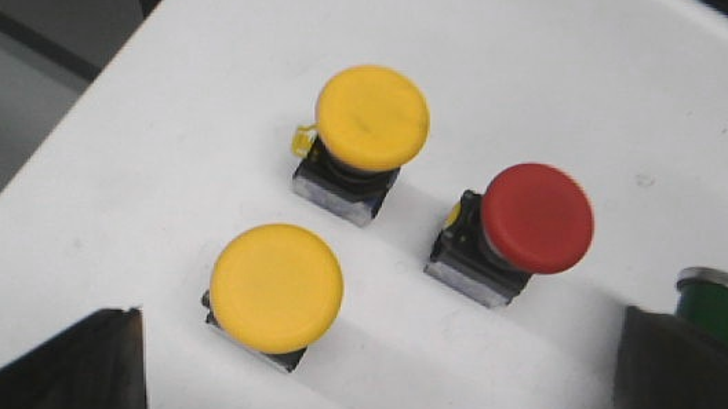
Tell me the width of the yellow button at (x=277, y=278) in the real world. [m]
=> 0.038 metres.
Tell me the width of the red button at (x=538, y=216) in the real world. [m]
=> 0.038 metres.
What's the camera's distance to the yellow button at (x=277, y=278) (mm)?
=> 196 millimetres.
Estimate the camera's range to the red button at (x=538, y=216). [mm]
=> 220 millimetres.
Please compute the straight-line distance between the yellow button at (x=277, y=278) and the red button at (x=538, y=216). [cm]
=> 8.6 centimetres.
